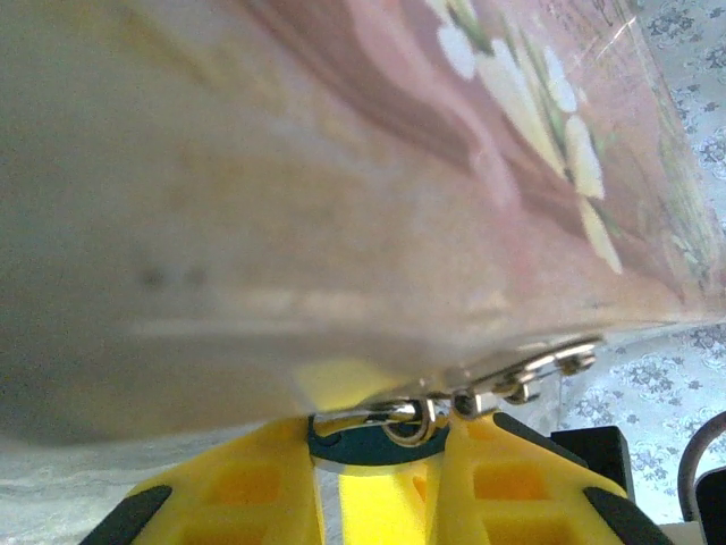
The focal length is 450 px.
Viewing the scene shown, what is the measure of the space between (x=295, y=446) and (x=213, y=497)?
0.049ft

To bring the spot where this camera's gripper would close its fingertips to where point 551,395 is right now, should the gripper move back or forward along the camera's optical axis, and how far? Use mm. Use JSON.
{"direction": "forward", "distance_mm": 472}

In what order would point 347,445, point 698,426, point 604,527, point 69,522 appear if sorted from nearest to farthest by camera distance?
point 604,527
point 347,445
point 69,522
point 698,426

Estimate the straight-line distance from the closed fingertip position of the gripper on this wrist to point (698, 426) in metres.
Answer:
0.628

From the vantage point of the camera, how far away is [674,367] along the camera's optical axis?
1.848 ft

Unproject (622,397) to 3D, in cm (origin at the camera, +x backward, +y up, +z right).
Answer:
(-59.7, -16.9, 34.3)

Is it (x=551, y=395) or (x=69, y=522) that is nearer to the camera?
(x=69, y=522)

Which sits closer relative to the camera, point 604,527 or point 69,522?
point 604,527

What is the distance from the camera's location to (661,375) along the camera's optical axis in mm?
571

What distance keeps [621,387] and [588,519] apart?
63.8 cm

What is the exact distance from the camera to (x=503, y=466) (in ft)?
0.229

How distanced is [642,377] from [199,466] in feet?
2.144

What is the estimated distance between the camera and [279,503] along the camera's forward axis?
0.059 meters

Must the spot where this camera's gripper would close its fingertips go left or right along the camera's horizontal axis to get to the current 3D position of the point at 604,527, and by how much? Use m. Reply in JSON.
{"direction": "right", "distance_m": 0.028}

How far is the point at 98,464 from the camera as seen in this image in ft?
0.481

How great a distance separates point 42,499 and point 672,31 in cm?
76.7

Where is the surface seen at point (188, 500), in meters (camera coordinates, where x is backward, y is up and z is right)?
(-0.061, -0.031, -0.025)

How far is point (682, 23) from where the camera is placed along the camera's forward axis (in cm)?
56.8

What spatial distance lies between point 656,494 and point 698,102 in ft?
1.652

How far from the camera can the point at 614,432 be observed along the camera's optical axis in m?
0.155

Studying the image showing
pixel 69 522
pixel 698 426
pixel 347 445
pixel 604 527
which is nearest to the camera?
pixel 604 527

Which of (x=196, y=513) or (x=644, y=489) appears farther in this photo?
(x=644, y=489)

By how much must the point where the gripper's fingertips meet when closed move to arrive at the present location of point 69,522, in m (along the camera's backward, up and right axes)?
(-0.048, -0.045, -0.097)

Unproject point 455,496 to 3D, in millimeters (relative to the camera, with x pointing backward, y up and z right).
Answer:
(-65, -33, 13)

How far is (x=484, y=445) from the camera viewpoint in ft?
0.247

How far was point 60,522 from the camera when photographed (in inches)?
5.48
